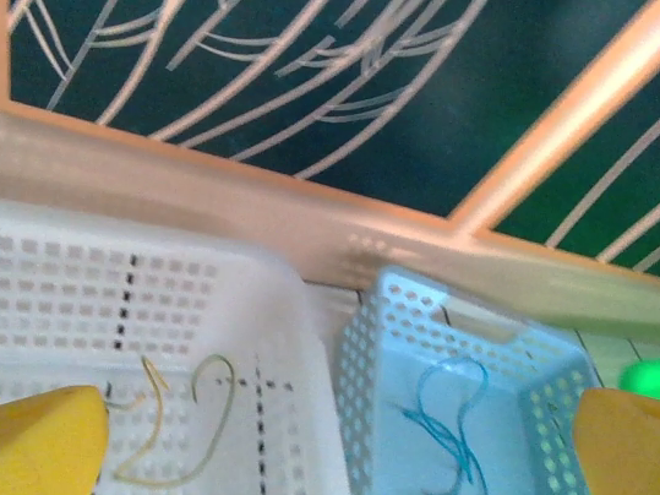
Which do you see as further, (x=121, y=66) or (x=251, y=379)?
(x=251, y=379)

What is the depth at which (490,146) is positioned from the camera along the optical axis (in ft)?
1.094

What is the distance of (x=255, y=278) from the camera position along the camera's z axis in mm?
287

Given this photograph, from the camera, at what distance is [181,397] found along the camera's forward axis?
315mm

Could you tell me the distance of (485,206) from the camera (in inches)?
15.06

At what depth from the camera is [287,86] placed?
279mm

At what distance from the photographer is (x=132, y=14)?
237 mm

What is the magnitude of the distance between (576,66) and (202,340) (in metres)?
0.289

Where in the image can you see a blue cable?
[451, 429]

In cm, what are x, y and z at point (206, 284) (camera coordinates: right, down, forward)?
(-7.4, 2.2, 29.2)

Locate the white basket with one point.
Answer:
(53, 294)

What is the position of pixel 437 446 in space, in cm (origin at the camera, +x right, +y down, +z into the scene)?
(8.5, 15.7, 38.4)

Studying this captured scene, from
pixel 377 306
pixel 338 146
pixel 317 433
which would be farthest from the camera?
pixel 377 306

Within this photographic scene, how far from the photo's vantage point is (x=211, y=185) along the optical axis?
331mm

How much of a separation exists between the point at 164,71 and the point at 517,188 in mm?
263

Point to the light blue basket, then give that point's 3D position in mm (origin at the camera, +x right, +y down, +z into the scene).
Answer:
(396,343), at (57, 82, 417)

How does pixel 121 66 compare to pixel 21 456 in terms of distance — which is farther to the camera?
pixel 121 66

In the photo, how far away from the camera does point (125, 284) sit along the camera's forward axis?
0.282 metres

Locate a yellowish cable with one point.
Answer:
(161, 419)

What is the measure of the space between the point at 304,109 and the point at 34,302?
192 mm

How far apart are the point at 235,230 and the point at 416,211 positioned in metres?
0.140
